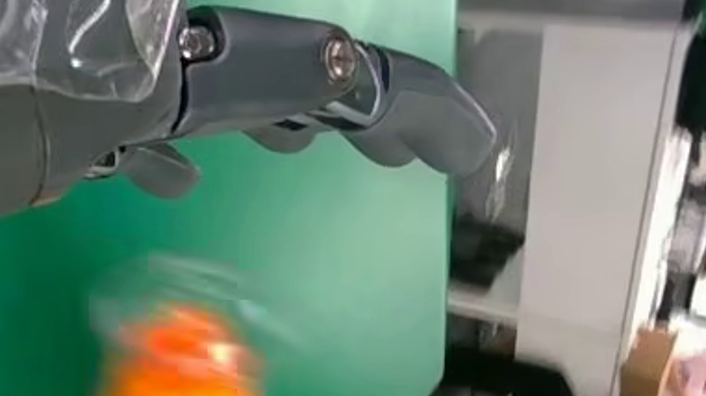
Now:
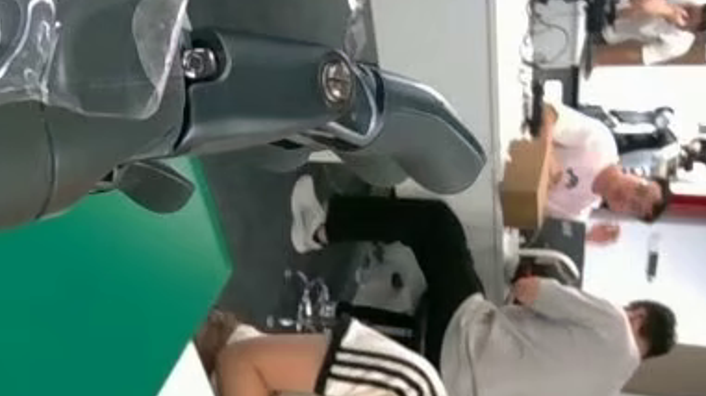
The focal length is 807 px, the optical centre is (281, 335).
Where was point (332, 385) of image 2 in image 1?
out of view
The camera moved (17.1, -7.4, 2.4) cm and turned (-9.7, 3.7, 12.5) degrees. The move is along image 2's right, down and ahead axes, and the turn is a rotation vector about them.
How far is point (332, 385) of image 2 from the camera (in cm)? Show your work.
Same point in image 1: out of view, so can't triangulate
Estimated depth ≈ 102.7 cm
